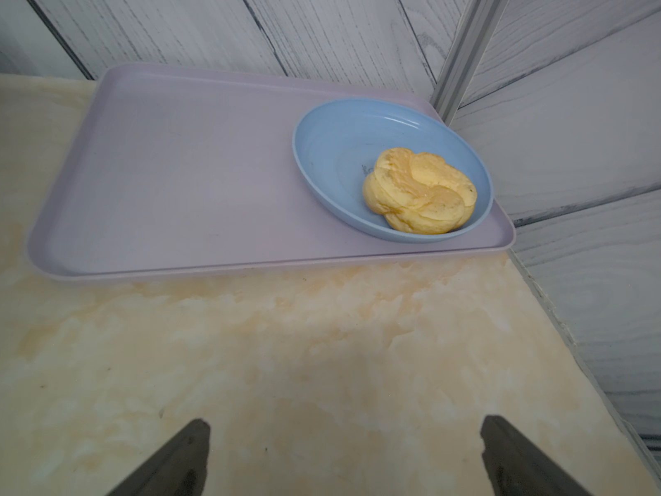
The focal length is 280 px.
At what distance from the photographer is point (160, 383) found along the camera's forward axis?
15.1 centimetres

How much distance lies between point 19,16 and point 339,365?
0.402 m

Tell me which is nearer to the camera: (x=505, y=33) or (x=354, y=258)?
(x=354, y=258)

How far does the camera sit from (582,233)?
26.3 cm

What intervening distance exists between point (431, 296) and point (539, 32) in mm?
307

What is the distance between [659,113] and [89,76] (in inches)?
20.79

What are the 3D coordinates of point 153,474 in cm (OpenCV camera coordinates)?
(-4.3, 5.2, 6.7)

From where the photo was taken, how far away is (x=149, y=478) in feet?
0.215

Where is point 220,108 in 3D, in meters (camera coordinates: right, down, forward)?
(-0.112, -0.132, 0.298)

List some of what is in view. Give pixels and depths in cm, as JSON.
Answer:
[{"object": "blue plate", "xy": [338, 151], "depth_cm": 28.5}, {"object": "bread roll", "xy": [419, 191], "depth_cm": 21.9}, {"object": "lilac tray", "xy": [167, 193], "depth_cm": 22.3}]

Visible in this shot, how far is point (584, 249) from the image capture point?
261 millimetres

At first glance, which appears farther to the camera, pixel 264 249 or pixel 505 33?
pixel 505 33

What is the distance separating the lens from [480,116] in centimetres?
37.7

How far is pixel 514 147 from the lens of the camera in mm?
332

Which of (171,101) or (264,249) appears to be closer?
(264,249)

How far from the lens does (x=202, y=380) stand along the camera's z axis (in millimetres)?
154

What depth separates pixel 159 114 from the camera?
0.275 m

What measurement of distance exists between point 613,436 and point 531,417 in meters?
0.062
